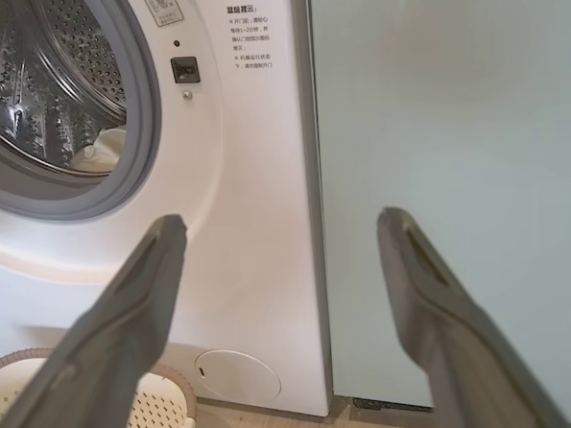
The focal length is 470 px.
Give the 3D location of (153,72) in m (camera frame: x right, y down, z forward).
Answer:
(-0.113, -0.120, 0.390)

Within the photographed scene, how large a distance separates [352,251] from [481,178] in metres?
0.132

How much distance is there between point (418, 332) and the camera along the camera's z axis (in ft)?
0.283

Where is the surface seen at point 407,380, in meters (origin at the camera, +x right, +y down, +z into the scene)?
(0.135, 0.183, 0.536)

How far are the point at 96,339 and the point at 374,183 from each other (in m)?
0.331

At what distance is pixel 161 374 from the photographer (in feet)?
1.786

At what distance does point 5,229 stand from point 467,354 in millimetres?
606

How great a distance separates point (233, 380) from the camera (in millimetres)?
610

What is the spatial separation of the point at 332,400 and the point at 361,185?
0.376 metres

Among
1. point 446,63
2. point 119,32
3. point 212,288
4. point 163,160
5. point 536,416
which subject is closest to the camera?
point 536,416

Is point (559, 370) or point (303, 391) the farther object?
point (303, 391)

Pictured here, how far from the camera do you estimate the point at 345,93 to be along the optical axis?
0.343 meters

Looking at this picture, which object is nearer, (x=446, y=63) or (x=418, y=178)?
(x=446, y=63)

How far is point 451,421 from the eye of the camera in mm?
75

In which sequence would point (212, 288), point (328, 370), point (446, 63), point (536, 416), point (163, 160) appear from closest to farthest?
point (536, 416) < point (446, 63) < point (163, 160) < point (212, 288) < point (328, 370)

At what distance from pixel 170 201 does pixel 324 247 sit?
160mm

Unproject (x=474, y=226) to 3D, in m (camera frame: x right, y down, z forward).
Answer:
(0.158, 0.011, 0.393)

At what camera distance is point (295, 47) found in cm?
33.0

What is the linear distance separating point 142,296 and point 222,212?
35.9 centimetres

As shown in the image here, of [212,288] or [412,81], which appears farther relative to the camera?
[212,288]

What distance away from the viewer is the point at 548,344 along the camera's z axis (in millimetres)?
460

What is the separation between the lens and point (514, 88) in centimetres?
31.5

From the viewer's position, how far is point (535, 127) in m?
0.329
